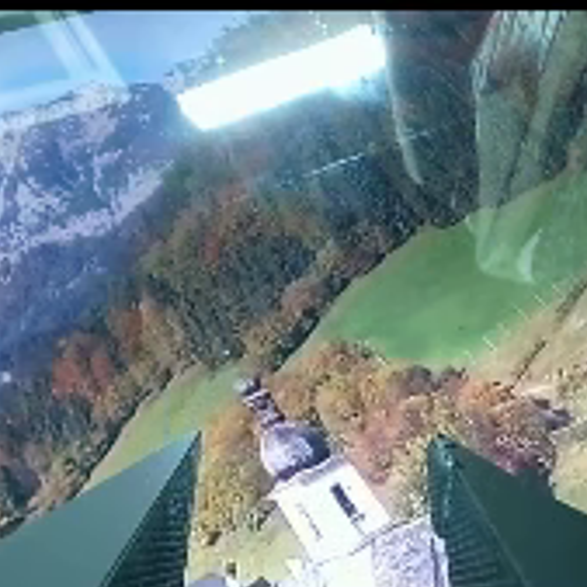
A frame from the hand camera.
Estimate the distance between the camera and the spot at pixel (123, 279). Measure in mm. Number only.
593
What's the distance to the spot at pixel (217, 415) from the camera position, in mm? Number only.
530
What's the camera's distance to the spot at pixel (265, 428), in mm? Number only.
526
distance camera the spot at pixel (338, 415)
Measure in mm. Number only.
537
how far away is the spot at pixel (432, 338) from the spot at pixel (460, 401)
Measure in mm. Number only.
53
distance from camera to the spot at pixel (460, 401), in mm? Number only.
551
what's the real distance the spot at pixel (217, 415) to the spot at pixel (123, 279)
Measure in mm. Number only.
130
